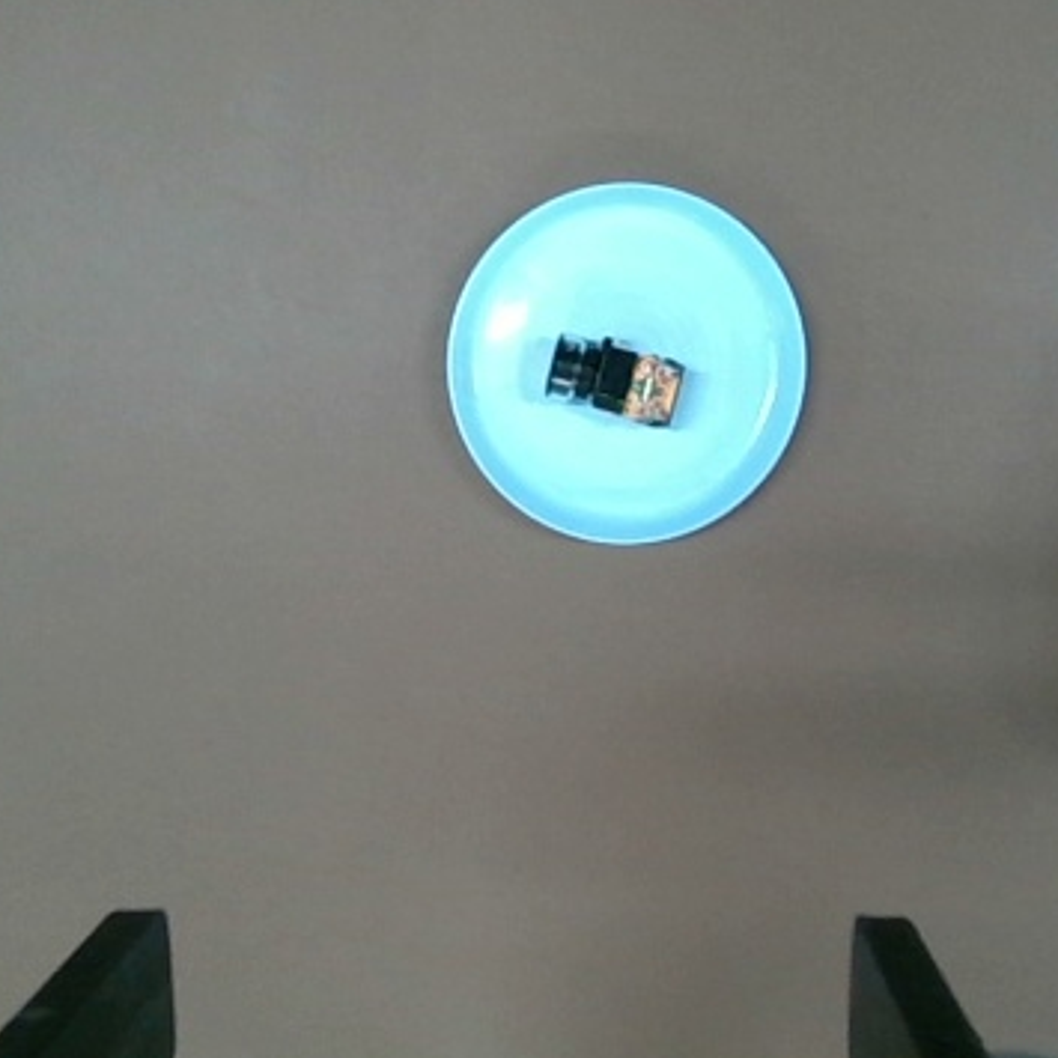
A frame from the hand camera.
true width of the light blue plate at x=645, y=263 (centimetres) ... 19
